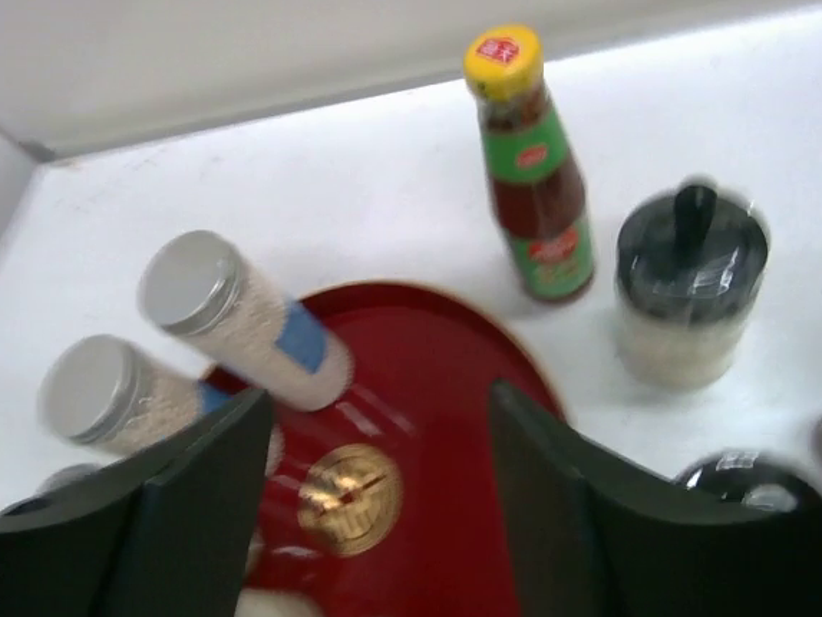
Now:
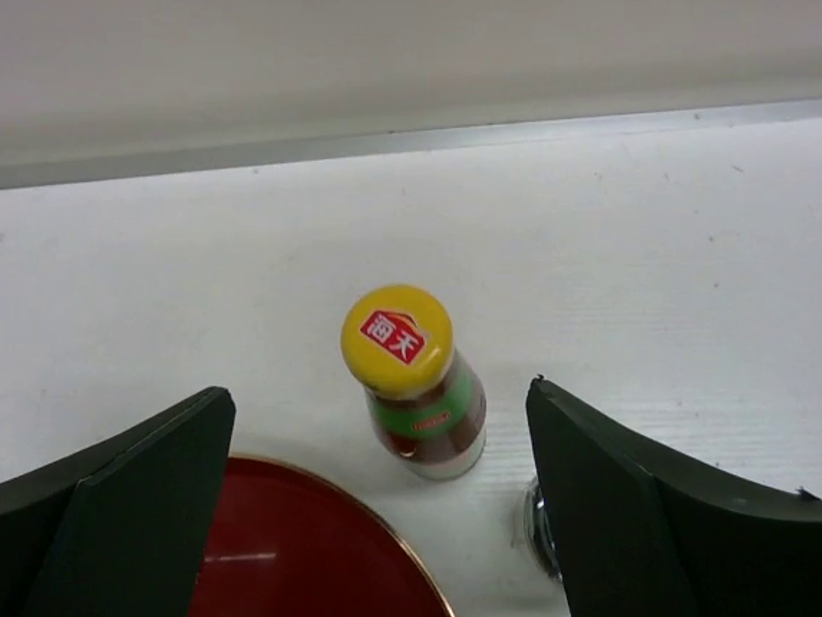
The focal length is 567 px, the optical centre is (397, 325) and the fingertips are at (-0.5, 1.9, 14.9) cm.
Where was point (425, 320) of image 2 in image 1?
[520, 37]
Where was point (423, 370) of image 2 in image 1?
[518, 71]
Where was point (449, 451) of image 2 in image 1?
[553, 226]
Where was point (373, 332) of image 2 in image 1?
[485, 50]
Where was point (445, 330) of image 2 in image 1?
[535, 45]
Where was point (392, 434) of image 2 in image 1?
[499, 184]
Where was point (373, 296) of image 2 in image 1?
[485, 32]
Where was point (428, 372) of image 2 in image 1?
[521, 73]
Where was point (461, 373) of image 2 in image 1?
[555, 117]
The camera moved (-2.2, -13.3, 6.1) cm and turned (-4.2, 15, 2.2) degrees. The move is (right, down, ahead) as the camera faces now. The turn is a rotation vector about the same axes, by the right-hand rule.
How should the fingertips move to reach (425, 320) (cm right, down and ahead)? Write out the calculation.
In image 1: (520, 37)
Lens distortion: small
Corrected for the turn = (520, 37) rotated by (4.2, -15, -2.2) degrees = (359, -13)
Parallax in y = -13 − 320 = -333 px
Pixels from centre = -13 − 325 = -338 px
Depth = (focal length × move down − pixels from centre × move ahead) / parallax = (567 × (-13.3) − (-338) × 6.1) / (-333) = (-7541.1 − (-2061.8)) / (-333) = -5479.3 / (-333) = 16.5 cm
Right of the camera = (x − centre x) × depth / focal length = (425 − 397) × 16.5 / 567 = 0.8 cm
Down from the camera = (y − centre y) × depth / focal length = (320 − 325) × 16.5 / 567 = -0.1 cm
Offset = (right, down, depth) − fingertips = (0.8, -0.1, 16.5) − (-0.5, 1.9, 14.9) = (1.3, -2.0, 1.6) cm
Between the fingers? no
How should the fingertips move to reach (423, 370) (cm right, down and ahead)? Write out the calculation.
In image 1: (518, 71)
Lens distortion: small
Corrected for the turn = (518, 71) rotated by (4.2, -15, -2.2) degrees = (359, 23)
Parallax in y = 23 − 370 = -347 px
Pixels from centre = 23 − 325 = -302 px
Depth = (focal length × move down − pixels from centre × move ahead) / parallax = (567 × (-13.3) − (-302) × 6.1) / (-347) = (-7541.1 − (-1842.2)) / (-347) = -5698.9 / (-347) = 16.4 cm
Right of the camera = (x − centre x) × depth / focal length = (423 − 397) × 16.4 / 567 = 0.8 cm
Down from the camera = (y − centre y) × depth / focal length = (370 − 325) × 16.4 / 567 = 1.3 cm
Offset = (right, down, depth) − fingertips = (0.8, 1.3, 16.4) − (-0.5, 1.9, 14.9) = (1.3, -0.6, 1.5) cm
Between the fingers? maybe
